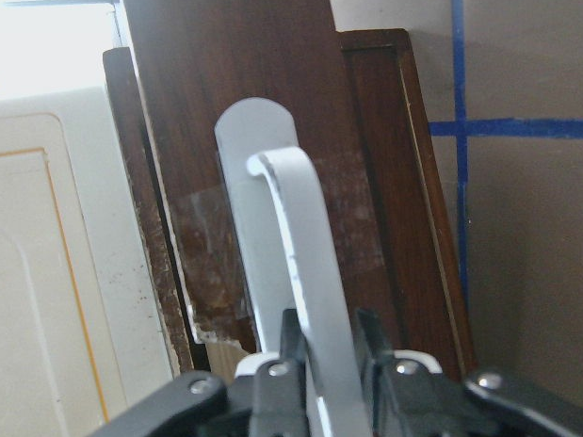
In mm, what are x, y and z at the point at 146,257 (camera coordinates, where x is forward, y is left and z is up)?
(254, 83, -22)

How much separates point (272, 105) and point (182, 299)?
0.140 metres

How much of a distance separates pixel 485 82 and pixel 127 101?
0.684ft

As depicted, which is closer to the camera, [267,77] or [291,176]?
[291,176]

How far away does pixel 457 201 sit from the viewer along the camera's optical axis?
0.302 metres

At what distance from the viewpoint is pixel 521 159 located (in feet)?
0.813

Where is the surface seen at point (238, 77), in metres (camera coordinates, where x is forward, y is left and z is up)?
(0.176, 0.021, 0.056)

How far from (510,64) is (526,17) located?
0.024 meters

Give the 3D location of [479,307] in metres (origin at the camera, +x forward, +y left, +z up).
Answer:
(0.308, -0.133, -0.063)

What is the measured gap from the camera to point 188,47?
17.2 cm

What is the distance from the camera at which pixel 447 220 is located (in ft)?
1.026

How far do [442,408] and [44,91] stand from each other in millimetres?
253

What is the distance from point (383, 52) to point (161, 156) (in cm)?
19.8

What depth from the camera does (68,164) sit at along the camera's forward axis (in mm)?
246

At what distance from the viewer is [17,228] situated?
0.237 meters

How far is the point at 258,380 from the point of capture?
105 millimetres

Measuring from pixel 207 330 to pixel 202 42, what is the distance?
0.113 metres

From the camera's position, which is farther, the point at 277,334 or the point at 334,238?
the point at 334,238

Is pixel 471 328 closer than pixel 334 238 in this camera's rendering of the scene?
No

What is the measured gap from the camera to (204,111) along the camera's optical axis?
172 mm

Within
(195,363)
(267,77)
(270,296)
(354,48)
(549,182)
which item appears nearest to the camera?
(270,296)

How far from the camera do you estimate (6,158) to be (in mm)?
237

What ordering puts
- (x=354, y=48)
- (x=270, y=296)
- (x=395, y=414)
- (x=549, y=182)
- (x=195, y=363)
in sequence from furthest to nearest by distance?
1. (x=354, y=48)
2. (x=195, y=363)
3. (x=549, y=182)
4. (x=270, y=296)
5. (x=395, y=414)
